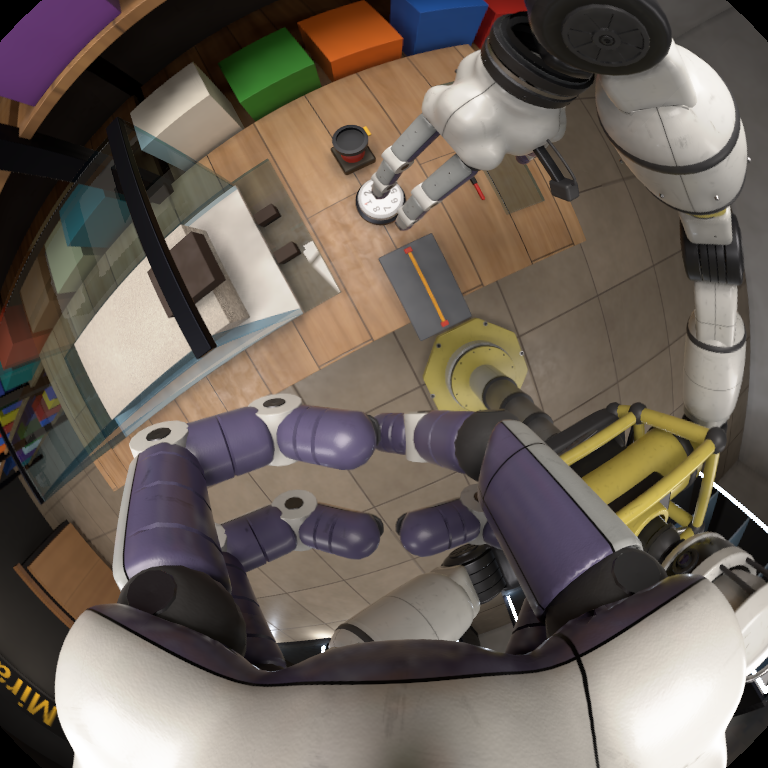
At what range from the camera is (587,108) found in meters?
1.124

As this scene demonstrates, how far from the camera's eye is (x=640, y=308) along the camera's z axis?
1.540 meters

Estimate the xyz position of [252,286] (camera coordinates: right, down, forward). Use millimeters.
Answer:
(-312, -231, 666)

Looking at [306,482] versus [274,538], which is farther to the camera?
[306,482]

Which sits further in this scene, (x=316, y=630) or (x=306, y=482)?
(x=316, y=630)

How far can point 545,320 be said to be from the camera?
5.162 feet

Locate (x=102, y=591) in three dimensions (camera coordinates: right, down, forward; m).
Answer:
(-3.337, 2.460, 1.967)

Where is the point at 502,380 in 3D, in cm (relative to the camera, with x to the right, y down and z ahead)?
(50.6, -1.5, 125.9)

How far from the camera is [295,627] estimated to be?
2.474 metres

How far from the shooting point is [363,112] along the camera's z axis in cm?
55.7

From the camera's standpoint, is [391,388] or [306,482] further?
[306,482]

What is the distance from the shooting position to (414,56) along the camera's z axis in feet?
1.618

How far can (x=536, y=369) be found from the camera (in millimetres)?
1660

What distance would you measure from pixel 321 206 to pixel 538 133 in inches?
22.58

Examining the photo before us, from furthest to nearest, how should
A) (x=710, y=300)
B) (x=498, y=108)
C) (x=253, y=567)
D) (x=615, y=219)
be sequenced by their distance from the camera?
(x=615, y=219) > (x=710, y=300) > (x=498, y=108) > (x=253, y=567)

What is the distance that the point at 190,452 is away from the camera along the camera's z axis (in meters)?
0.100

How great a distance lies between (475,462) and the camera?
108 mm

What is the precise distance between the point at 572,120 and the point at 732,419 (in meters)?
3.497

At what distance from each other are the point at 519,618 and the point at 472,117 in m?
0.317

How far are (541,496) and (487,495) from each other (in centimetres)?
2.1

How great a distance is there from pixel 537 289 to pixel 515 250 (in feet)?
3.338

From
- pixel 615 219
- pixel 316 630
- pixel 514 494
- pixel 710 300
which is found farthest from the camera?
pixel 316 630

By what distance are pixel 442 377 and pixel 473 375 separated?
200mm
